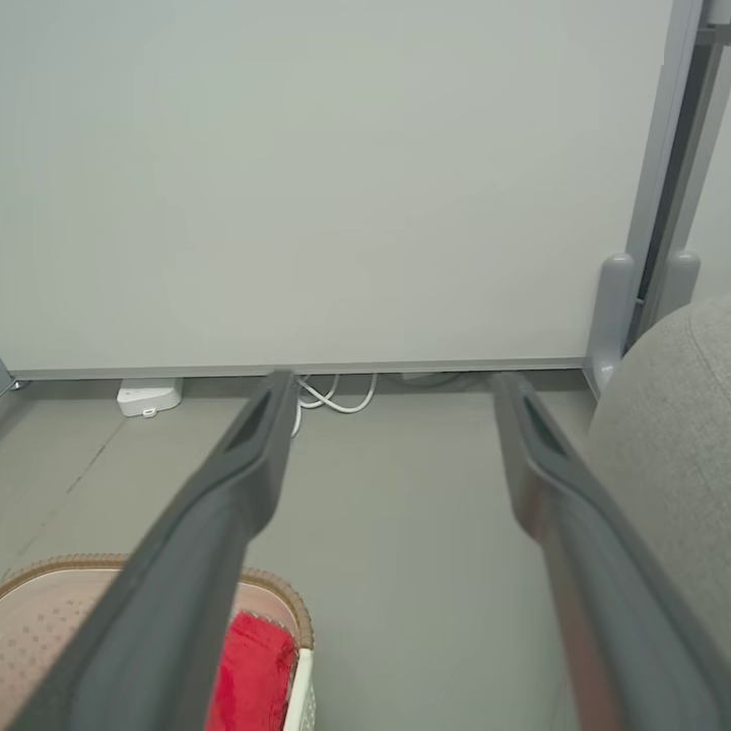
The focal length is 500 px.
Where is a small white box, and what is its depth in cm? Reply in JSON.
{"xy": [148, 397], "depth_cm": 79.8}
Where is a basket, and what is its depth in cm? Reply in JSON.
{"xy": [22, 620], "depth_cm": 41.7}
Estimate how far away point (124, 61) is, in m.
0.52
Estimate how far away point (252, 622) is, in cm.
42.0
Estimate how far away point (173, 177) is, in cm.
59.1
